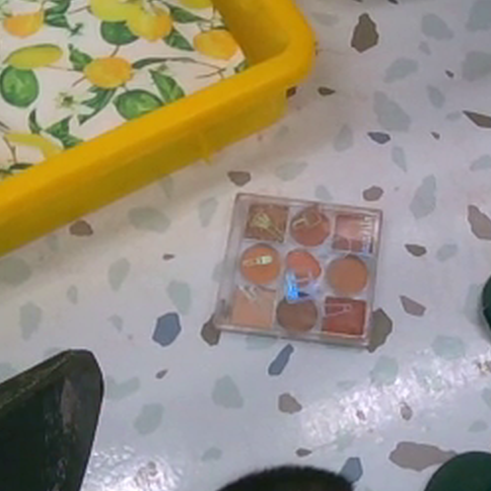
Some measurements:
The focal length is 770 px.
Question: If the round green disc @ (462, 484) swapped spots with whatever lies at the centre of the frame, would the centre item head left or right?
Answer: Right.

Question: Suppose the photo is turned upside down. Does the palette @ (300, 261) end up nearer the top than the round green disc?
Answer: No.

Question: Suppose the frame gets spun around a half turn. Would the palette then be to the right or left of the round green disc?
Answer: Right.

